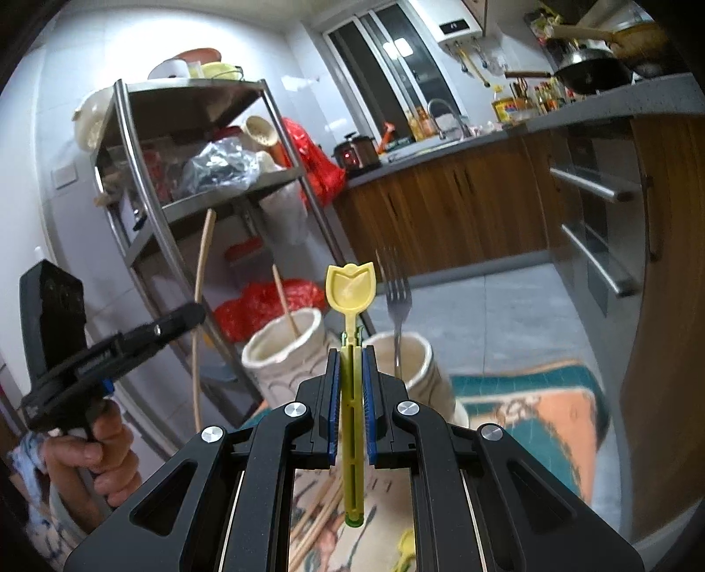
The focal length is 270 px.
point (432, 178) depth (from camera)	1.35 metres
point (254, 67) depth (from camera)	1.19 metres
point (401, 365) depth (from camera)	0.21 metres
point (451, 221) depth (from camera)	1.43 metres
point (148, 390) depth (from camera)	0.62 metres
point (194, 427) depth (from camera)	0.72 metres
